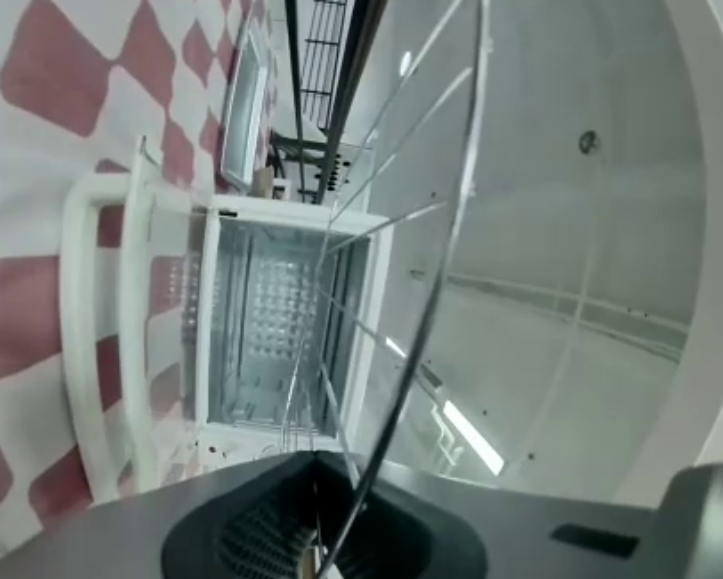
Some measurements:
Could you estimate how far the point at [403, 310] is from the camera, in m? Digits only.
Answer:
6.425
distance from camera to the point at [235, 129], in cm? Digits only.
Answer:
43.1
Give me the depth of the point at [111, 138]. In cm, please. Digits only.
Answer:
13.6
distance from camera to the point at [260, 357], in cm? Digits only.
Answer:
57.5
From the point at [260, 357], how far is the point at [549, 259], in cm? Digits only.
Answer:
334.8
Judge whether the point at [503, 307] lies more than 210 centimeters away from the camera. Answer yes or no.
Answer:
yes
